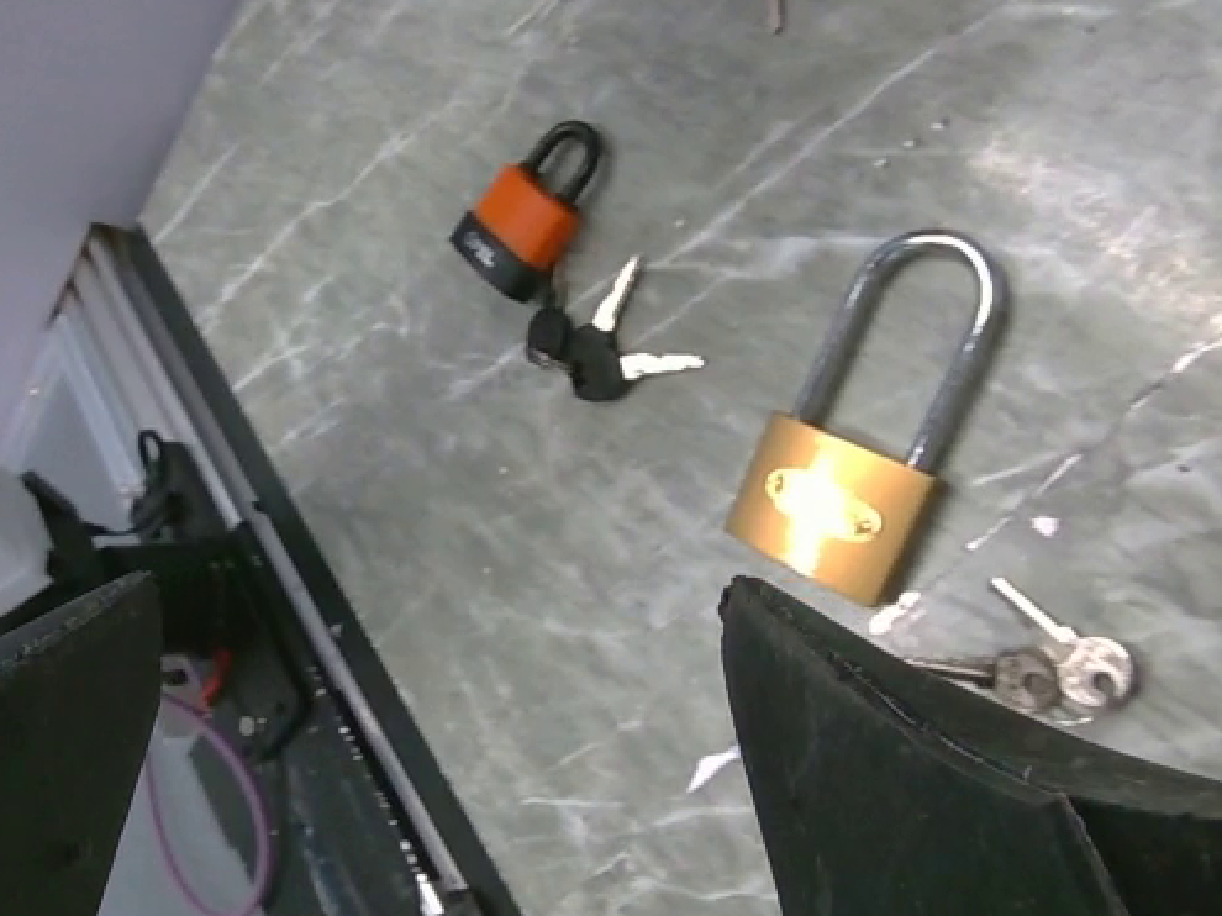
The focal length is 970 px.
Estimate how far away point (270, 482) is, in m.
0.539
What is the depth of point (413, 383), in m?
0.461
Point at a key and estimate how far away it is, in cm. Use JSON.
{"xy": [1092, 662], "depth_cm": 26.7}
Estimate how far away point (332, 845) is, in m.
0.482
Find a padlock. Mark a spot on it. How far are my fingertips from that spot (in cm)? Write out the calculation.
Where the fingertips would meet: pixel (442, 594), depth: about 14.9 cm
Padlock: pixel (823, 504), depth: about 30.7 cm
Ahead = object depth - fingertip depth = 30.7 - 14.9 = 15.8 cm
Right of the fingertips: about 11.5 cm
Down from the fingertips: about -0.9 cm
Distance = sqrt(ahead^2 + right^2 + down^2) = sqrt(15.8^2 + 11.5^2 + (-0.9)^2) = 19.6 cm
